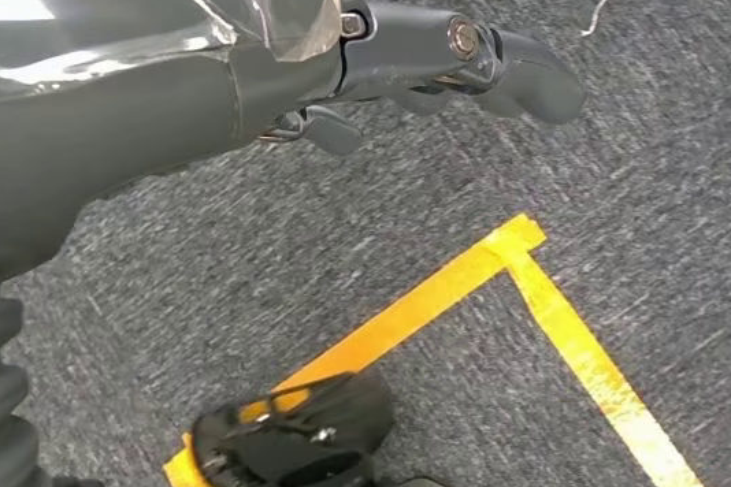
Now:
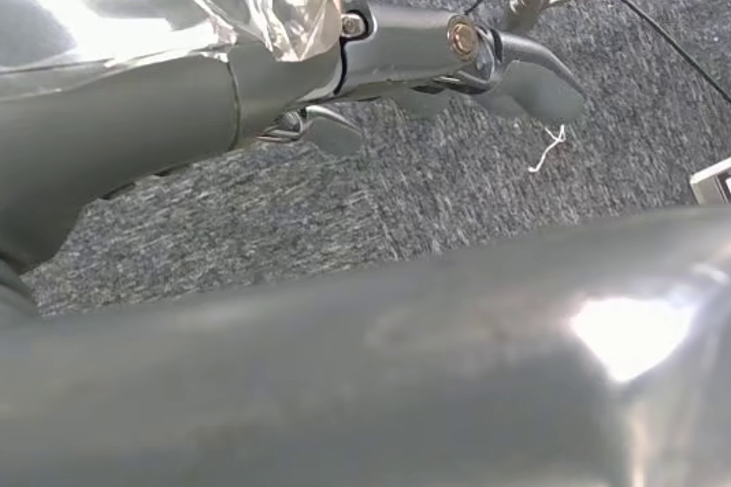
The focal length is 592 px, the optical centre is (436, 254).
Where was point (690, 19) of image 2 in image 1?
out of view
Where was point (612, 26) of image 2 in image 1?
out of view
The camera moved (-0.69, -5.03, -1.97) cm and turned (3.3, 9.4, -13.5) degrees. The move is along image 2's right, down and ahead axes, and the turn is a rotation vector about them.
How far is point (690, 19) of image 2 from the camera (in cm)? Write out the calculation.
Match in image 1: out of view, so can't triangulate
Estimated depth ≈ 52.3 cm
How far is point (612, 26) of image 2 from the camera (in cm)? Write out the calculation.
Match in image 1: out of view, so can't triangulate
Estimated depth ≈ 51.8 cm
